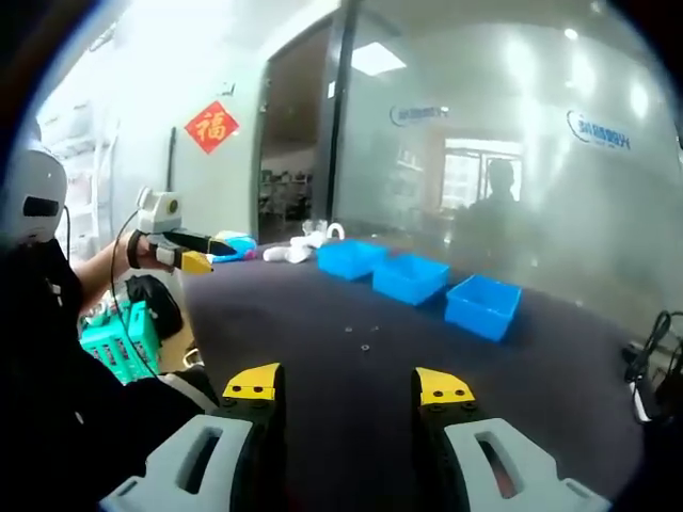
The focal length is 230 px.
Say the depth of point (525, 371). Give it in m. I'd say 0.219 m.
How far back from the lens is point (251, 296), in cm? Estimated at 39.7 cm.
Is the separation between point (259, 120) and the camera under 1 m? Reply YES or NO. NO
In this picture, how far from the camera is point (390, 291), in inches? Its depth is about 17.4 in.
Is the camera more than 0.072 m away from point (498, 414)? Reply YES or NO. YES
